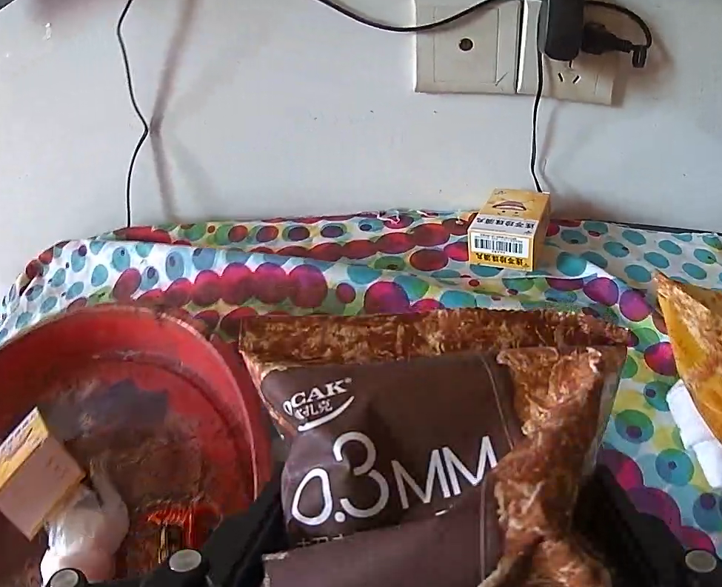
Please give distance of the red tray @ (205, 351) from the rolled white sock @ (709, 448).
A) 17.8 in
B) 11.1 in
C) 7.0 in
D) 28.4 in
B)
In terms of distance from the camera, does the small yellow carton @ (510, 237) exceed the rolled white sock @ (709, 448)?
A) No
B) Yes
B)
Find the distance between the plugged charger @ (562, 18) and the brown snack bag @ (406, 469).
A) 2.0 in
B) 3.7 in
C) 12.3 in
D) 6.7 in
C)
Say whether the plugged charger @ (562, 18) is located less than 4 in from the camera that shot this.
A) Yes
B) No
B)
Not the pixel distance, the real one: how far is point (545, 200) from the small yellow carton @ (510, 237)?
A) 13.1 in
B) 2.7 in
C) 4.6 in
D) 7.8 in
B)
